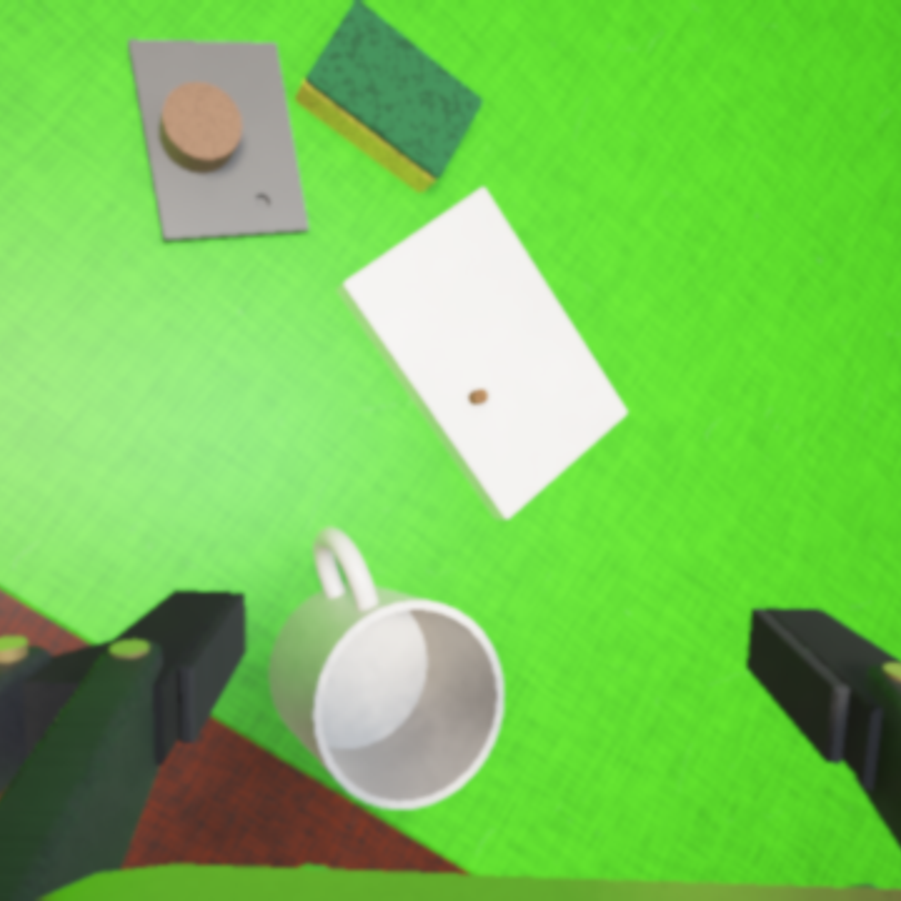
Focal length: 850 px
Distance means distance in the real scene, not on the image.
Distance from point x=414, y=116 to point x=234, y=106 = 10 centimeters
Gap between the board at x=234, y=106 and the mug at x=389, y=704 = 16 centimeters
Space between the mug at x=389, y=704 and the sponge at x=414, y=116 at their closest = 20 centimeters
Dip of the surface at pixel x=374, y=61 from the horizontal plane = 0°
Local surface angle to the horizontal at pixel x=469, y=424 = 0°
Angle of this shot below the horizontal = 66°
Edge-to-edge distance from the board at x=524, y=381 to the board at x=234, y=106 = 3 centimeters
